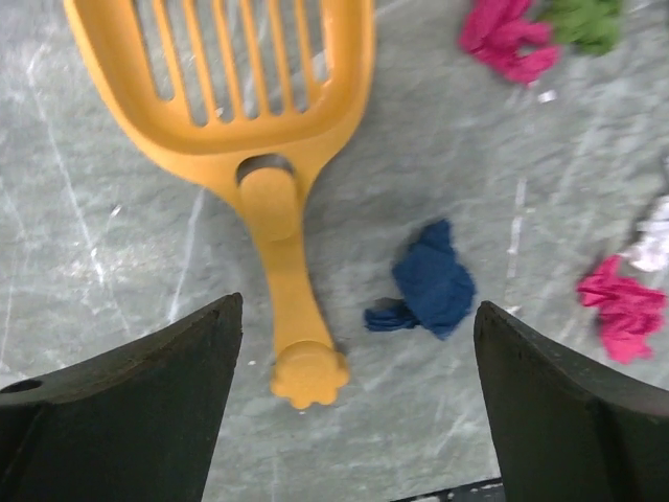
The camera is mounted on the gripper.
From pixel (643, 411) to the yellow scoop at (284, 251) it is 6.3 in.
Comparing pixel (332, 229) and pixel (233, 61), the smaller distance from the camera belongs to pixel (233, 61).
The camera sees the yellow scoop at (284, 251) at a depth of 7.9 in.
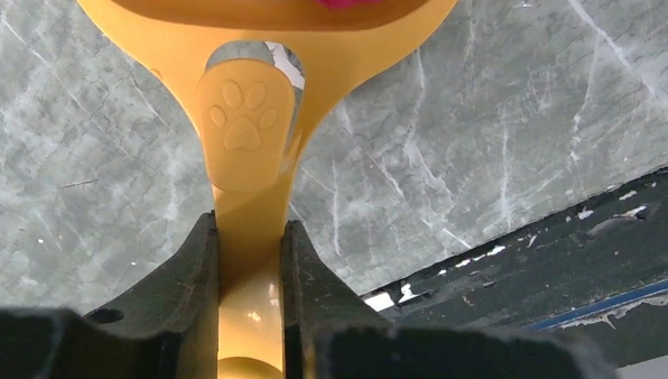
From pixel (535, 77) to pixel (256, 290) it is 4.6 in.
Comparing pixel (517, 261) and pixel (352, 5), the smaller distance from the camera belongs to pixel (352, 5).
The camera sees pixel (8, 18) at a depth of 5.8 in.
